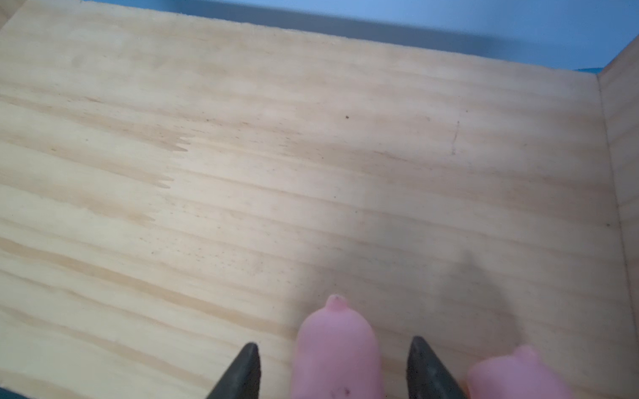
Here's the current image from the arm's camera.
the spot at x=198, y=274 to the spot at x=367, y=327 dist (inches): 3.0
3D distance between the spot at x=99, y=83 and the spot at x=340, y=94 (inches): 5.6
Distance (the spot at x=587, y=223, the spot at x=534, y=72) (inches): 3.2
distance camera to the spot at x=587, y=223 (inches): 4.7
